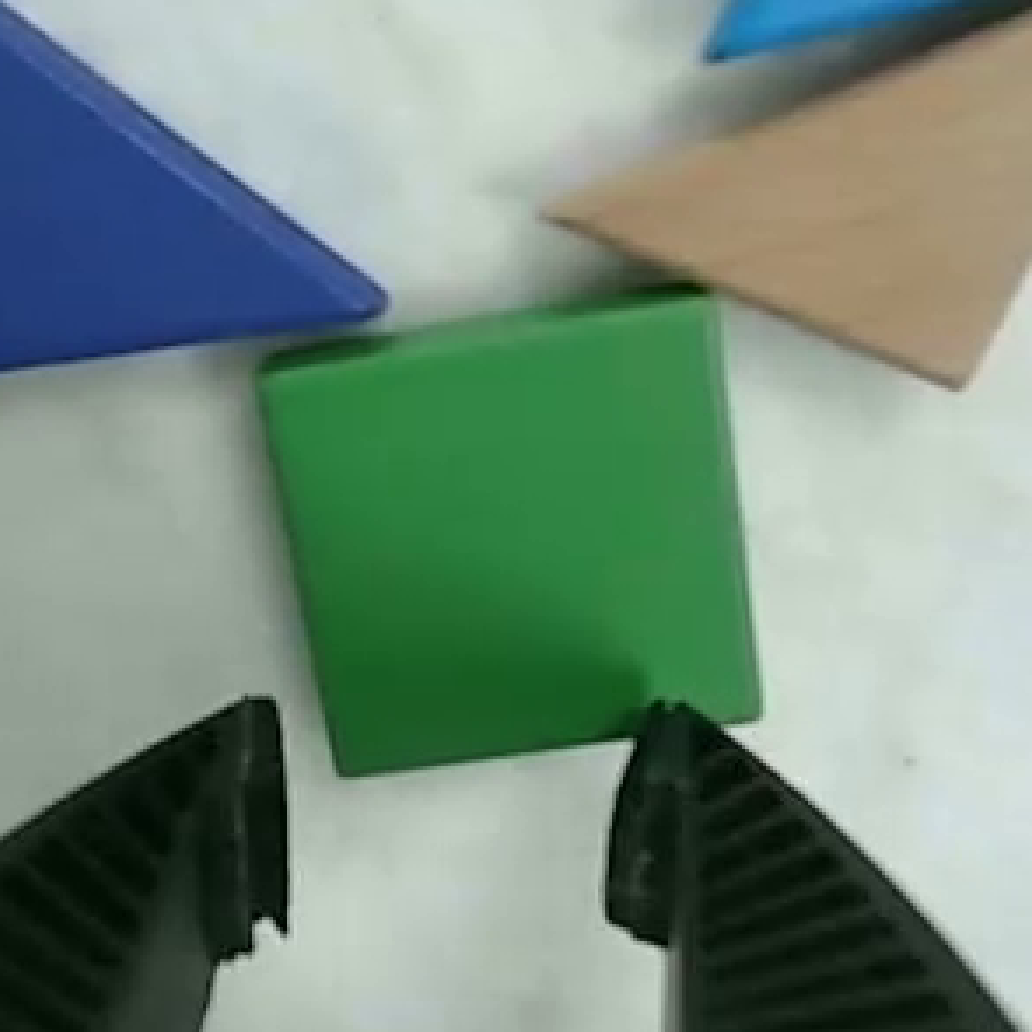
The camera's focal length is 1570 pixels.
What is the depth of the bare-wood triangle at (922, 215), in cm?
11.2
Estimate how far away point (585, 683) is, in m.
0.126
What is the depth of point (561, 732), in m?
0.127
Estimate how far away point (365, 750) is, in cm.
12.9
